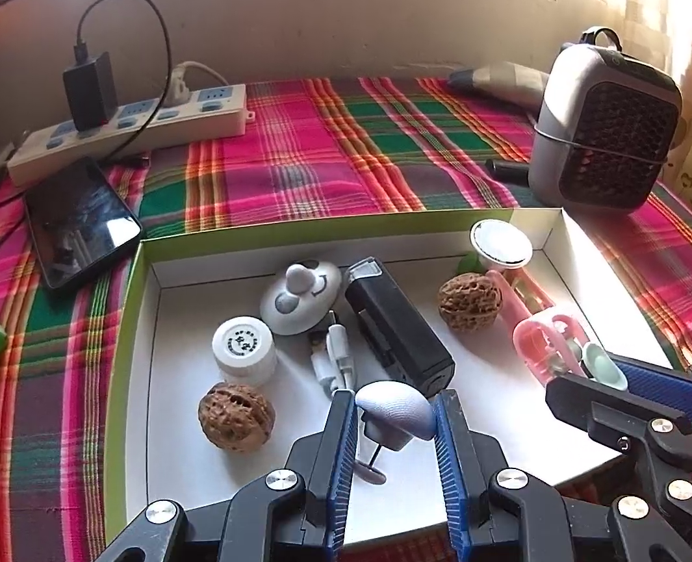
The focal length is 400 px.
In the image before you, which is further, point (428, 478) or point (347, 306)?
point (347, 306)

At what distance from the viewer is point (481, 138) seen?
0.358 metres

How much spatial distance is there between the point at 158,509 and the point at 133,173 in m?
0.300

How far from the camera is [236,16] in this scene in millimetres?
391

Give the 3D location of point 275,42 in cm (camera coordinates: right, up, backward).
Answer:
(-9.4, 29.3, -42.7)

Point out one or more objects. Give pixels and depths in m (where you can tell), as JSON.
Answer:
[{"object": "black charger", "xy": [90, 92], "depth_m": 0.280}, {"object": "white round jar", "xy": [242, 345], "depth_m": 0.163}, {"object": "white rounded gadget", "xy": [301, 296], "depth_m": 0.179}, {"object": "white cable", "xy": [338, 357]}, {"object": "phone", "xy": [80, 219], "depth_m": 0.237}]

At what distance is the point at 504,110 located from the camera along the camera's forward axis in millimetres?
420

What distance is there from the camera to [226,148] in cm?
31.5

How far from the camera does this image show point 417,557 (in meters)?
0.122

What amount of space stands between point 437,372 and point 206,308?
0.393 feet

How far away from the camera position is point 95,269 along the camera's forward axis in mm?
212

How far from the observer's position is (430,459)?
0.150 metres

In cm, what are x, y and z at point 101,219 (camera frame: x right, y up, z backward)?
(-17.0, 4.4, -23.7)

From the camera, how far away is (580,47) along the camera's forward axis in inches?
7.86

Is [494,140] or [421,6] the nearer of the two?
[494,140]

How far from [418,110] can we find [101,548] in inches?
17.25

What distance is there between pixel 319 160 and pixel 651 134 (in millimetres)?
257

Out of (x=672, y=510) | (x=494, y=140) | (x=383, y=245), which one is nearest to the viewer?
(x=672, y=510)
